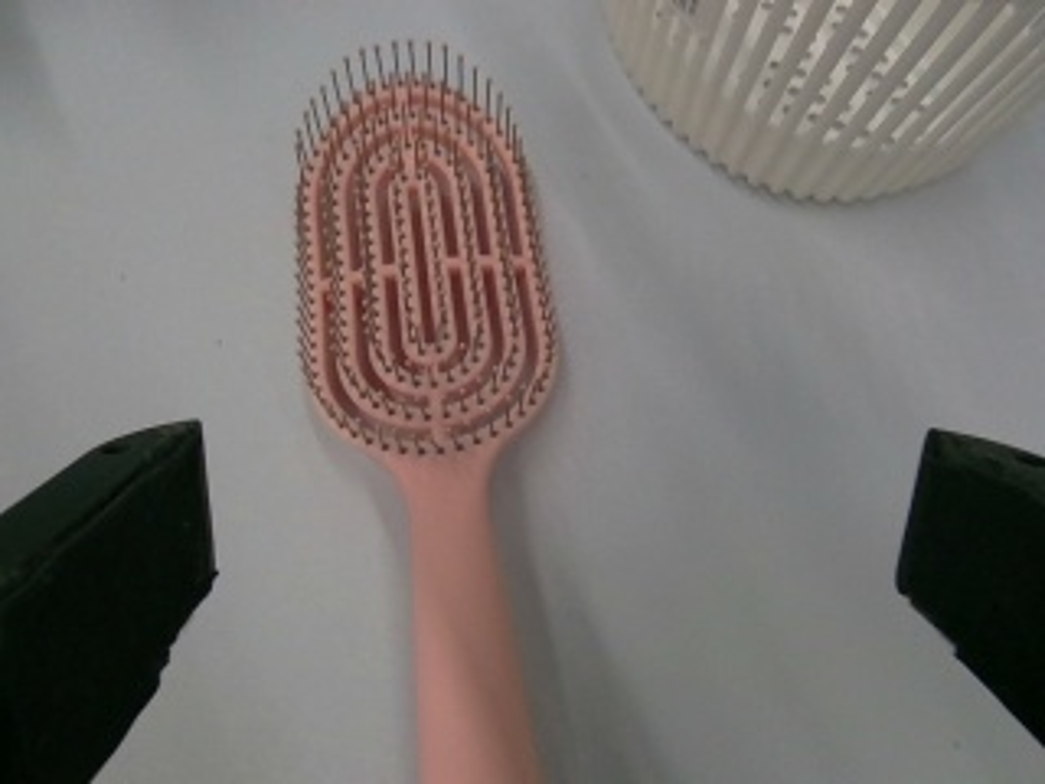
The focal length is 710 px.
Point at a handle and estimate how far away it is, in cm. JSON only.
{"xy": [475, 743], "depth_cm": 15.3}
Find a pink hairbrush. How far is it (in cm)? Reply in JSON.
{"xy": [429, 321], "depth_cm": 20.2}
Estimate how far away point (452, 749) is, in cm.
15.3
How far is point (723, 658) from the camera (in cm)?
18.3
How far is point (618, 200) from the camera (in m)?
0.228
